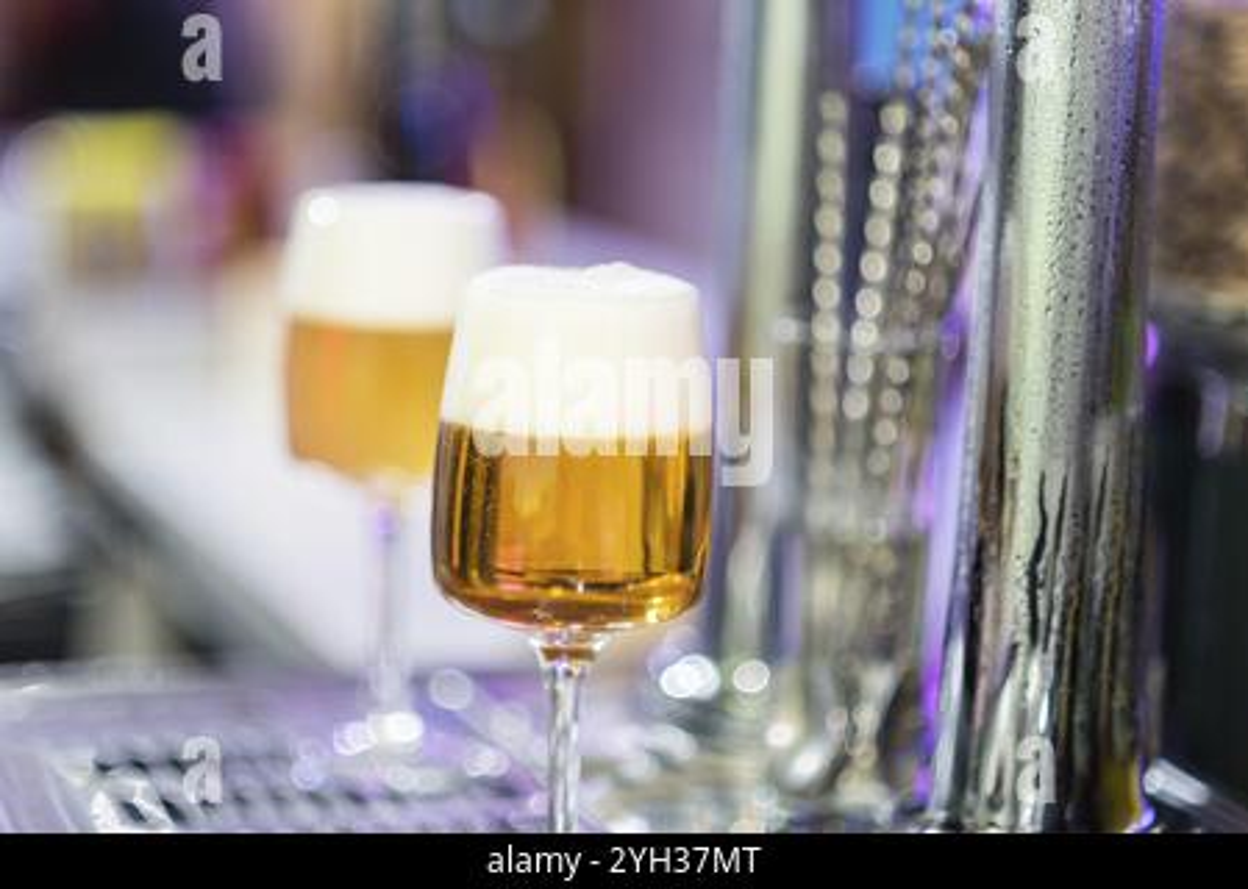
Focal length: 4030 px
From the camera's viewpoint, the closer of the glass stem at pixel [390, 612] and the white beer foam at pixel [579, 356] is the white beer foam.
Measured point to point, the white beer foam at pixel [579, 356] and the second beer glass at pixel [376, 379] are 27.1 cm apart.
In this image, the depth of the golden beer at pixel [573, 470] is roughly 104.1 cm.
